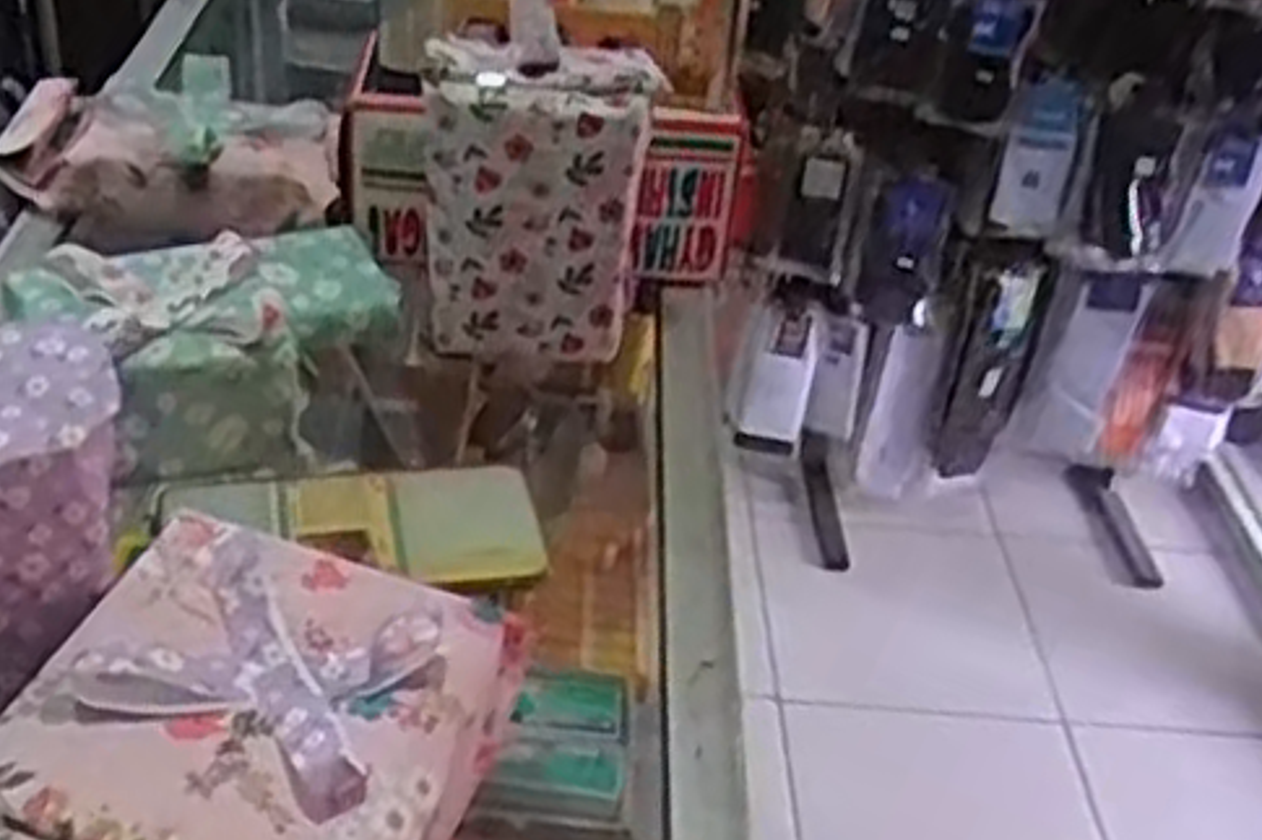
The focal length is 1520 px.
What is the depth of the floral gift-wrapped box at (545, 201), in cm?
72.9
